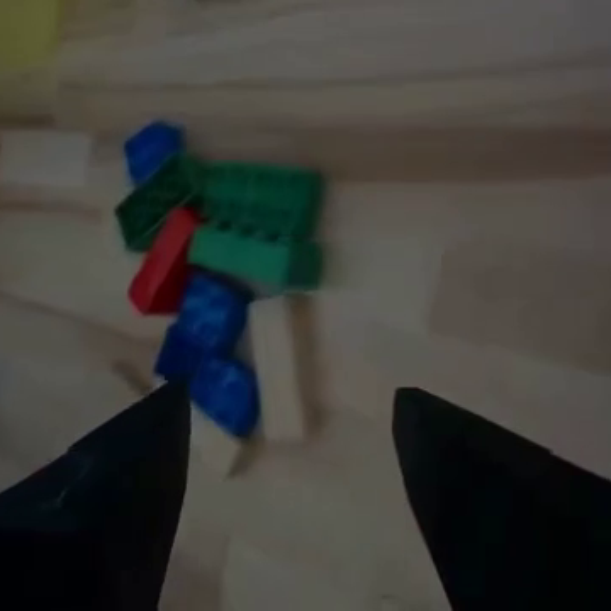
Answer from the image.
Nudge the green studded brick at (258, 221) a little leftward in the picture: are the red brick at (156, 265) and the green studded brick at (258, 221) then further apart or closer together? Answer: Closer together.
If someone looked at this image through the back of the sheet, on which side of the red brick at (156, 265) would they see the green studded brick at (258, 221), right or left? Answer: Left.
